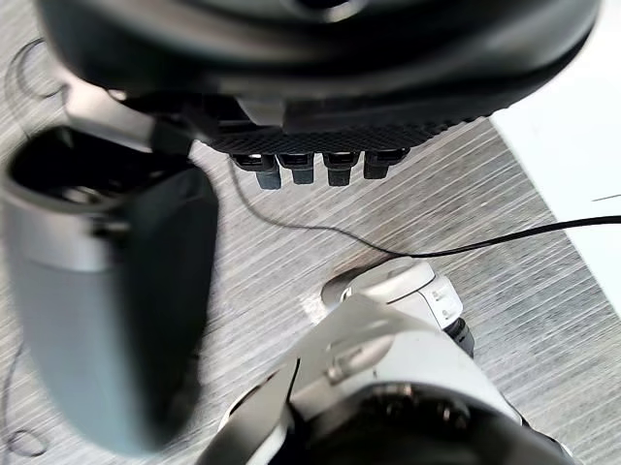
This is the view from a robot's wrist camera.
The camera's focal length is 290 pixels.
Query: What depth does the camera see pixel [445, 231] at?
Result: 57.7 centimetres
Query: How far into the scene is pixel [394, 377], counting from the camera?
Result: 9.8 centimetres
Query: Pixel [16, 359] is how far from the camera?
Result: 66.7 centimetres
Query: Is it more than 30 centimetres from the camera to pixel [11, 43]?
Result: yep
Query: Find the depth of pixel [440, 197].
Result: 57.5 centimetres
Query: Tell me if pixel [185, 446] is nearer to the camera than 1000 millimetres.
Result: yep
